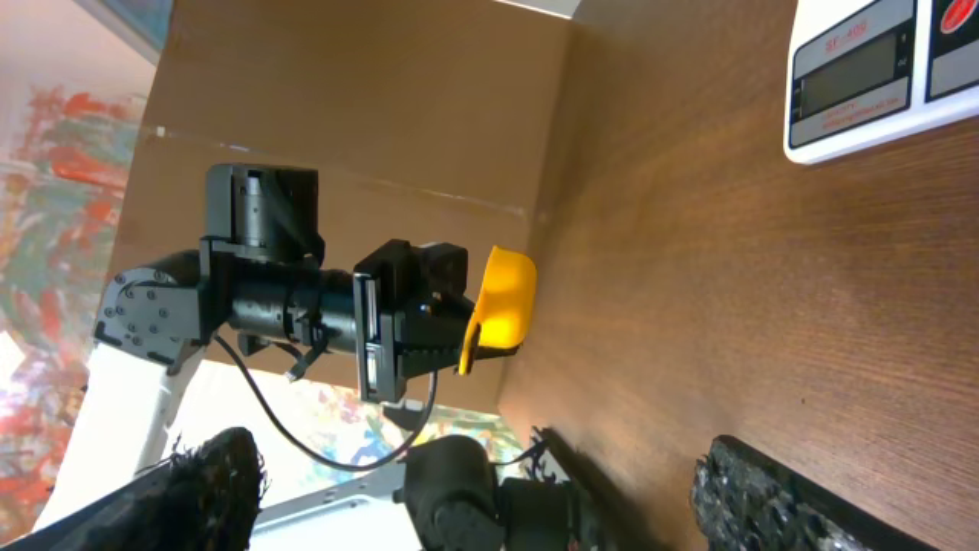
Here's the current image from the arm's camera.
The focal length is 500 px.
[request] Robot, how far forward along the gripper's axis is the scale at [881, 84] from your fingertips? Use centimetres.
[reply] 16.1 centimetres.
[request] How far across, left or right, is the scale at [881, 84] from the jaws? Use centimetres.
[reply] 17.3 centimetres to the right.
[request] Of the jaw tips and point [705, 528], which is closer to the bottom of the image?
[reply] Point [705, 528].
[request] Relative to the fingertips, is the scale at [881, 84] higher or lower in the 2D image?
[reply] Higher.
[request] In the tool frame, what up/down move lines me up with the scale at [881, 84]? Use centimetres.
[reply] 5.7 centimetres up.
